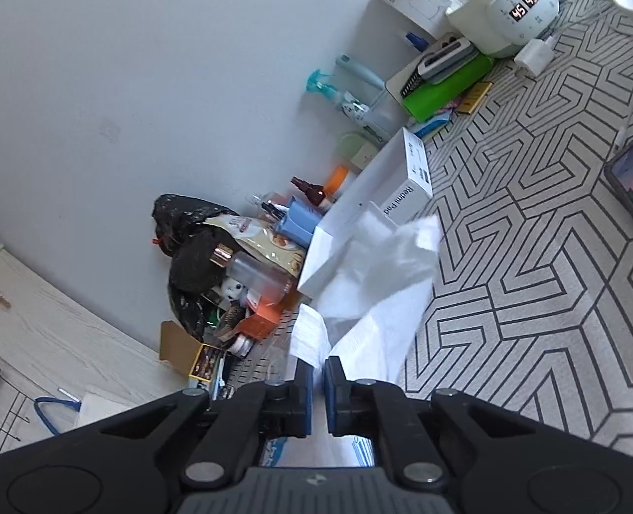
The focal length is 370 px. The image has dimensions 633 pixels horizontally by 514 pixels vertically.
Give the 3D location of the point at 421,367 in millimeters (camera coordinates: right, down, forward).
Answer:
(89, 92, 296)

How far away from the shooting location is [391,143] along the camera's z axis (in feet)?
1.919

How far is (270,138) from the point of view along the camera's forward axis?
0.756 m

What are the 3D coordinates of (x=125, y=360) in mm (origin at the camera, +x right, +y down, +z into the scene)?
(-711, 379, 1219)

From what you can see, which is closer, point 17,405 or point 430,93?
point 430,93

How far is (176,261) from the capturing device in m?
0.795

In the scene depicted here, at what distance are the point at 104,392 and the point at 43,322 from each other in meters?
0.383

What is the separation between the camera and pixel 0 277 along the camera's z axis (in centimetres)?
104.6

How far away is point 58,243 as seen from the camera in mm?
1058

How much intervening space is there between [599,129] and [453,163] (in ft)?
0.733

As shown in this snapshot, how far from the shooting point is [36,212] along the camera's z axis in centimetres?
99.0

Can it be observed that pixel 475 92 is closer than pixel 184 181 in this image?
Yes

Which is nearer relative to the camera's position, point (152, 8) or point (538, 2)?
point (538, 2)

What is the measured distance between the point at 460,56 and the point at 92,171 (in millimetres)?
917

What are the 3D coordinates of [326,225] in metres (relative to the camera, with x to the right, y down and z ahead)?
(0.020, -0.060, 0.717)

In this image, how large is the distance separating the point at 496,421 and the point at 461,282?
0.842 feet

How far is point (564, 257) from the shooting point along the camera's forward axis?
216 mm

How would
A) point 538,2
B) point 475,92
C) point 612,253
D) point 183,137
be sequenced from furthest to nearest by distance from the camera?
point 183,137, point 475,92, point 538,2, point 612,253

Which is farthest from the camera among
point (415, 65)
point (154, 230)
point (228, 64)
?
point (154, 230)

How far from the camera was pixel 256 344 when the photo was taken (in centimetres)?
80.6

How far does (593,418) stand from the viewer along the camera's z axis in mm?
138

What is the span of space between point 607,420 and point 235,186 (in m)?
0.818

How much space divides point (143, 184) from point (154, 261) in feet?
0.847
